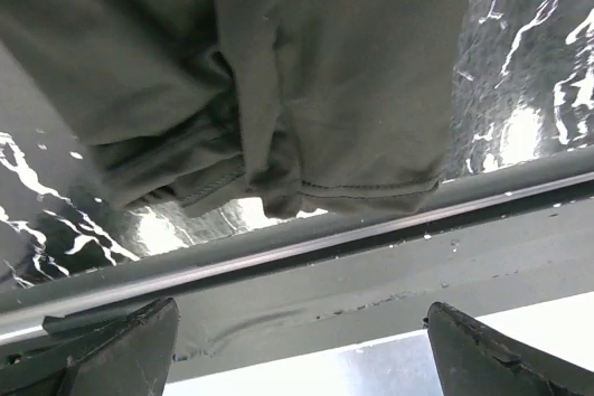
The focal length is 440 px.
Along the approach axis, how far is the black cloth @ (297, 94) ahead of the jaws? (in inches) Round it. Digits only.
3

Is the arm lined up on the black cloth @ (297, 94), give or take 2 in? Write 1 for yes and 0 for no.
1

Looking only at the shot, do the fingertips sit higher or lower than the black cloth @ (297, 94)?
lower

